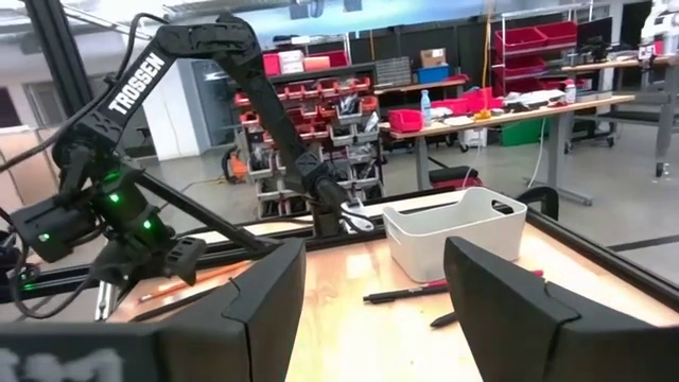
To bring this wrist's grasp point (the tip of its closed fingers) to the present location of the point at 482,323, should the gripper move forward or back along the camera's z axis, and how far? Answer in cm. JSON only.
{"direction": "back", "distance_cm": 2.8}

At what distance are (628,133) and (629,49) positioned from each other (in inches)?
58.96

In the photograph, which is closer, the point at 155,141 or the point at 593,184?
the point at 593,184

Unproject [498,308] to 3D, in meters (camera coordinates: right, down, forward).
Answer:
(0.034, 0.025, 0.075)

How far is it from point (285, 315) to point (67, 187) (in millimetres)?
466

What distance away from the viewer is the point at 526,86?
13.276 ft

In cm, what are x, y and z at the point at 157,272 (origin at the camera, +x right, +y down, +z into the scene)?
(-33.7, 14.5, 62.6)

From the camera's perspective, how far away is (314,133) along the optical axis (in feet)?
7.25

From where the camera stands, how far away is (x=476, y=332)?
3.33 inches

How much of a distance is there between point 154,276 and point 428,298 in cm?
48.9

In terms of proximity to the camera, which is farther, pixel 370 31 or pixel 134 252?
pixel 370 31

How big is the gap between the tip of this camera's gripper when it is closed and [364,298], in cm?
38.8

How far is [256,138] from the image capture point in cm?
228.1

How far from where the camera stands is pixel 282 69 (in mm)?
2242

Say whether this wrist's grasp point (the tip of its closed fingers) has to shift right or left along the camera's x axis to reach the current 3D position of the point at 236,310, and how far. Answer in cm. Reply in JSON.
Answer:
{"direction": "left", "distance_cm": 2.9}

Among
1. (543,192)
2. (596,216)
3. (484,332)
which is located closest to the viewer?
(484,332)

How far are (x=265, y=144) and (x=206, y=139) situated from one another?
3.18m

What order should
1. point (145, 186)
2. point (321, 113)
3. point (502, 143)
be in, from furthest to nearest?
point (502, 143), point (321, 113), point (145, 186)

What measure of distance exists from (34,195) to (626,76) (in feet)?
18.87

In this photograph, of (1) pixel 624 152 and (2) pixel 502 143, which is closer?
(1) pixel 624 152

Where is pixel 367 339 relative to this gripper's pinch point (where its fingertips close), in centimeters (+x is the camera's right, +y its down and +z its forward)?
(2.1, 15.5, 29.7)

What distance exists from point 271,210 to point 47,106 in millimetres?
3325

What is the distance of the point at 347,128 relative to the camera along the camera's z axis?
86.22 inches

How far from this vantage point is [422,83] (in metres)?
4.02

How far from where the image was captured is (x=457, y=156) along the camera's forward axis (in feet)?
13.90

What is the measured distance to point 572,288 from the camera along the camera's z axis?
439mm

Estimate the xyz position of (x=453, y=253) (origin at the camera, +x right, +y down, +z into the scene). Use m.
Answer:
(0.032, 0.017, 0.097)
